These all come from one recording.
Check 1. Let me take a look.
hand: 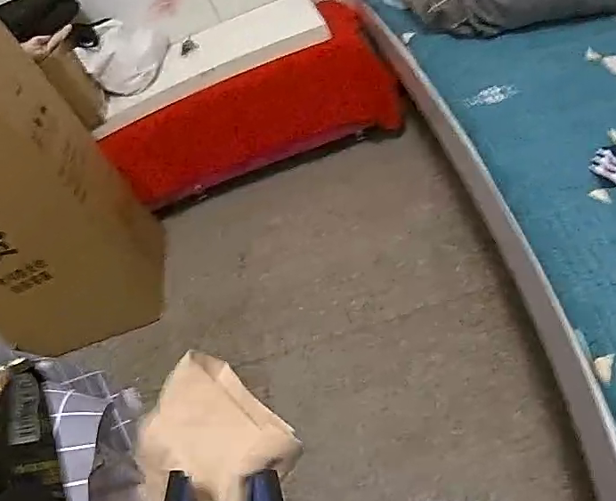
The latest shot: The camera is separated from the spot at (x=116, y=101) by 143.8 cm.
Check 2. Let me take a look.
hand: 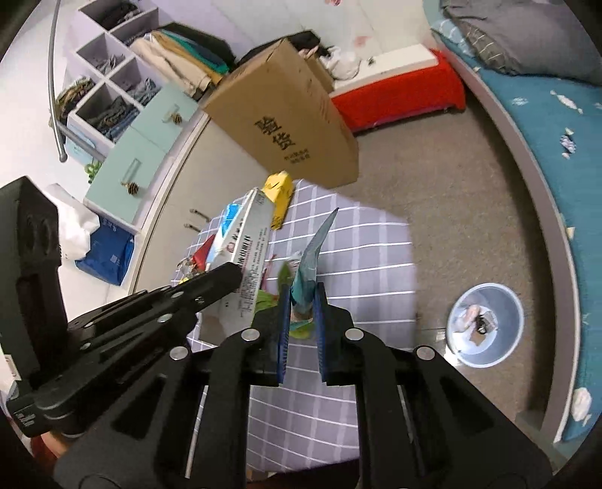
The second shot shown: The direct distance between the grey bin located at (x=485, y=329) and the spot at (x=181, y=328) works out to 94.5 cm.
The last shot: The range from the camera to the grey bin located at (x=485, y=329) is 59.9 cm.
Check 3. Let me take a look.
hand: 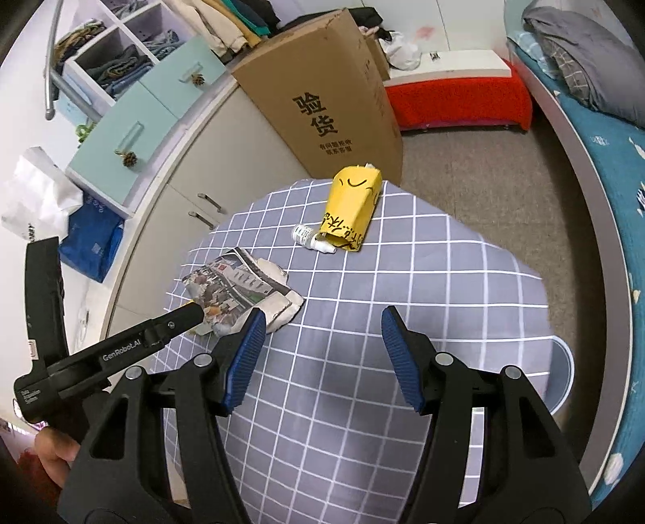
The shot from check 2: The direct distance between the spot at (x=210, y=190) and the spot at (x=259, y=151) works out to 36.6 cm.
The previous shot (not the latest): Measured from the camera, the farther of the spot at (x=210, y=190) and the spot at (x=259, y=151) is the spot at (x=259, y=151).
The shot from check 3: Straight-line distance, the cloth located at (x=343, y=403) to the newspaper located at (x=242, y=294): 17.5 cm.
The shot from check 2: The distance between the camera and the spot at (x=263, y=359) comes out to 6.9 cm.
